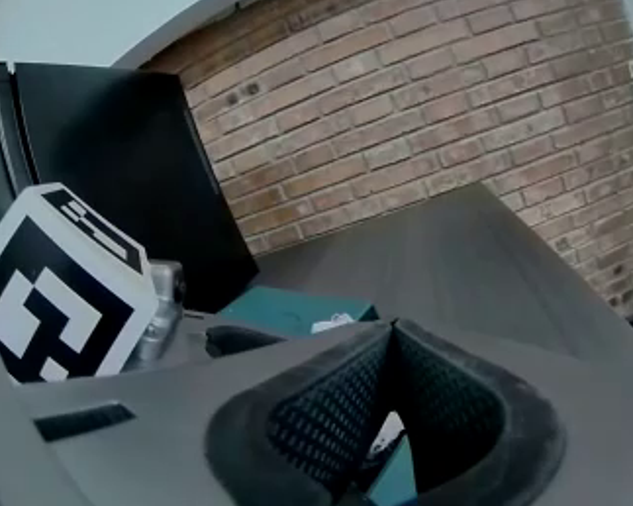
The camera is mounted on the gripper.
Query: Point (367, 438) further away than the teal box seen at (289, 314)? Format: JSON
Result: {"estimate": false}
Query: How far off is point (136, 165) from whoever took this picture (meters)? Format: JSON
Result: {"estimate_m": 0.461}
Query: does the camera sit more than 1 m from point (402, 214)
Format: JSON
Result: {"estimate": false}
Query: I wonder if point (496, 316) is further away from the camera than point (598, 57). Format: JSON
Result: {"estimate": false}
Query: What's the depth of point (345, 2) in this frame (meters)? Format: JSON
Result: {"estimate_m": 0.568}
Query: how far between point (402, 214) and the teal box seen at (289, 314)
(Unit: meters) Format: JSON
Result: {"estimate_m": 0.451}
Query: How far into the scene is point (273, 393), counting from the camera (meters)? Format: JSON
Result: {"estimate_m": 0.068}
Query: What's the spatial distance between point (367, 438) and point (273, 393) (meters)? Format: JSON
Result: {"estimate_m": 0.052}
